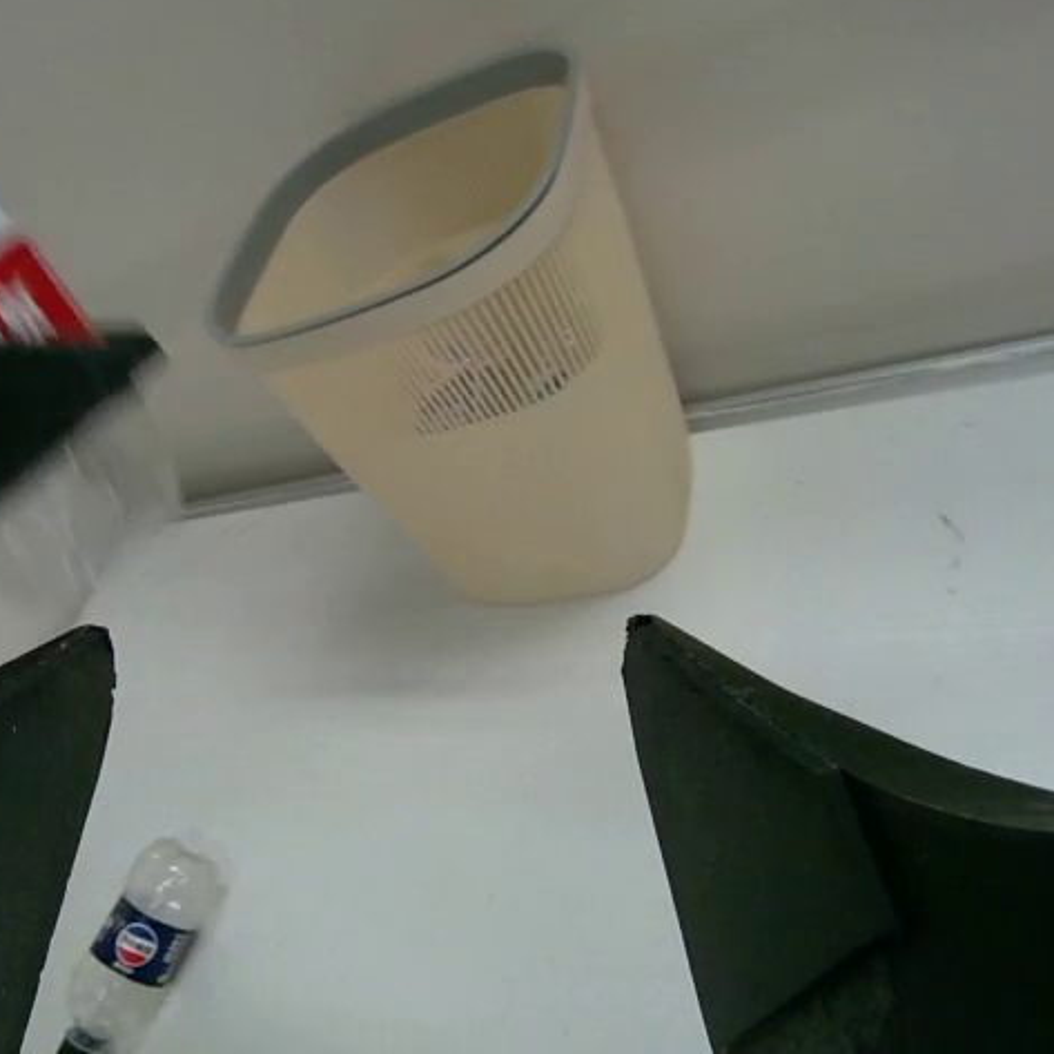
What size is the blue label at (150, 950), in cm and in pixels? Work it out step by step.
True size ≈ 5.8 cm
Endpoints: (104, 927), (180, 965)
Size in the image = √((180 − 104)² + (965 − 927)²) = 85 px
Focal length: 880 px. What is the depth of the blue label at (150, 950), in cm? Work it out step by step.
Depth = focal length × true size ÷ size in the image = 880 × 5.8 ÷ 85 = 60.0 cm
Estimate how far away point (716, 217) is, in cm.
61.4
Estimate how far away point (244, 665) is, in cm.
79.0
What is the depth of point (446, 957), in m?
0.527
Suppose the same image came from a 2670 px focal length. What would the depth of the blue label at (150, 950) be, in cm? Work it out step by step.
Depth = focal length × true size ÷ size in the image = 2670 × 5.8 ÷ 85 = 182.2 cm
